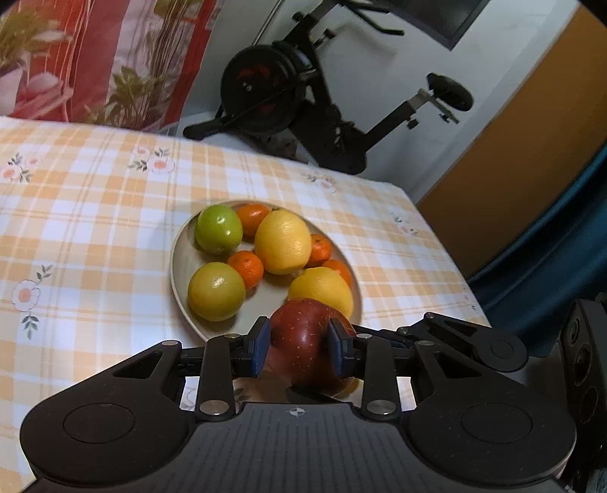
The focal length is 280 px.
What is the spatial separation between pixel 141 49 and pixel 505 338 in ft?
2.807

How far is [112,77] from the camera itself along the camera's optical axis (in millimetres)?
473

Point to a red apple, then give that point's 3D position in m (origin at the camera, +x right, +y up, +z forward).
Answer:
(304,341), at (0.004, -0.044, 0.144)

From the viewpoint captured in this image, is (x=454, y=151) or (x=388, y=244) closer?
(x=388, y=244)

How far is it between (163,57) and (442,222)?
97.8 cm

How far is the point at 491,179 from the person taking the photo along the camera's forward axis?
67.5cm

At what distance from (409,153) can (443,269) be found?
0.996 meters

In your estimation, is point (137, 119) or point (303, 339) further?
point (137, 119)

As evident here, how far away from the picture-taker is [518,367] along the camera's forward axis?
0.417ft

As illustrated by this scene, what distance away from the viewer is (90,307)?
0.595 ft

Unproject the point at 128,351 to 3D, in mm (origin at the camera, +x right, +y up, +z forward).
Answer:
(-128, -72, 179)

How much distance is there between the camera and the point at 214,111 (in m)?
1.418

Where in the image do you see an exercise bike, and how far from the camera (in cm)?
(288, 91), 109.3 cm

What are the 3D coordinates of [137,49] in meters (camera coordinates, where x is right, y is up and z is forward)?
(-0.395, 0.513, 0.477)

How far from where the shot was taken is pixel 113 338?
0.179m

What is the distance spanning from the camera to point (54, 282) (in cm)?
17.3

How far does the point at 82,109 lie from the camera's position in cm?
45.0

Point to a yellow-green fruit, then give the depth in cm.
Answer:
(216, 291), 20.4 cm

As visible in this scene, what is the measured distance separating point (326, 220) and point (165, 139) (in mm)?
265

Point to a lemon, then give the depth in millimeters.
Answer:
[323,290], 239 millimeters

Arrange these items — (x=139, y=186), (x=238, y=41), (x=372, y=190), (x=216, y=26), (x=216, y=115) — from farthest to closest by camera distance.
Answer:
1. (x=216, y=115)
2. (x=238, y=41)
3. (x=216, y=26)
4. (x=372, y=190)
5. (x=139, y=186)

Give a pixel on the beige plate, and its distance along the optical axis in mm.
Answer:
(180, 262), 229 mm

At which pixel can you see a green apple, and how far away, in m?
[219, 228], 0.244 m
